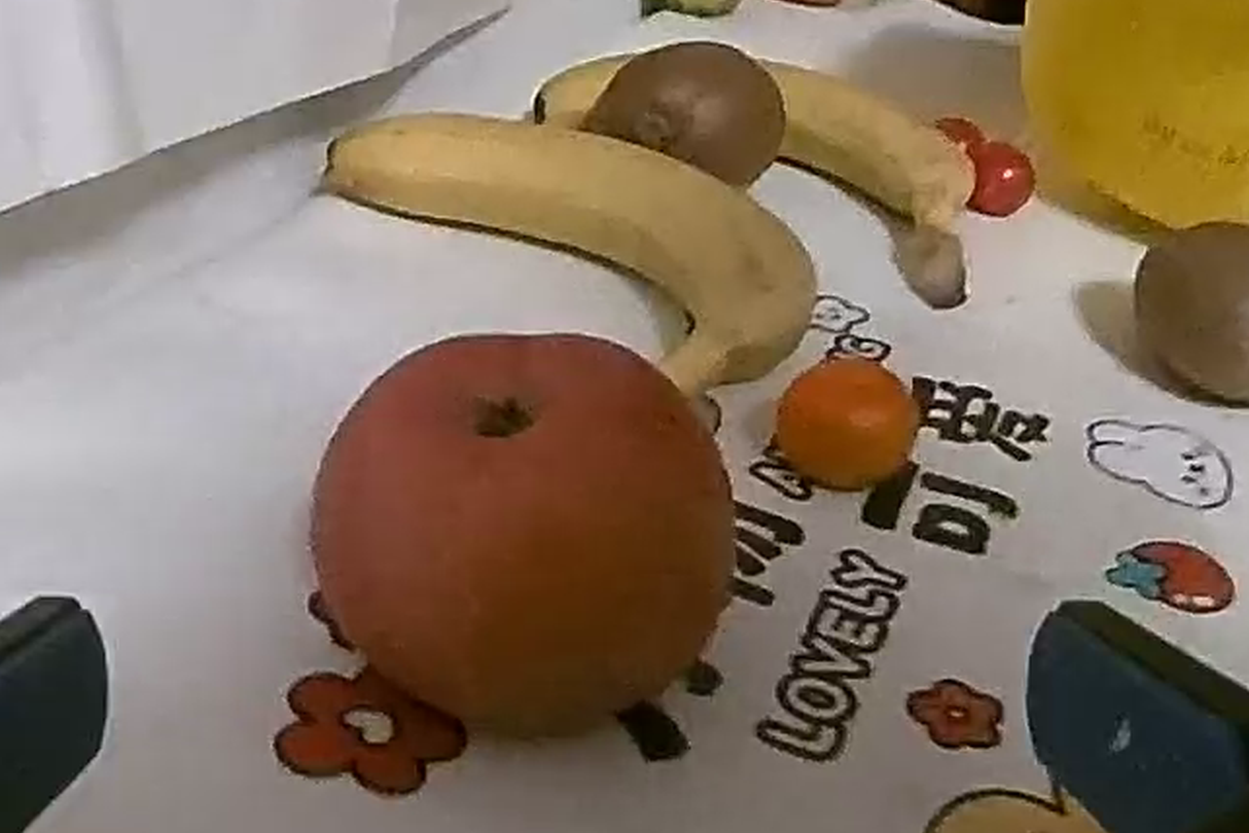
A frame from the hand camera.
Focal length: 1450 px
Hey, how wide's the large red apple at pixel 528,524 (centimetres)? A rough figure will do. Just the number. 7
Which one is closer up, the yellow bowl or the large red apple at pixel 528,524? large red apple
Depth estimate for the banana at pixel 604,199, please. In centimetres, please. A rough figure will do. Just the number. 40
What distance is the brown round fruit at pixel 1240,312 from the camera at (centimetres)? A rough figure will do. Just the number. 36
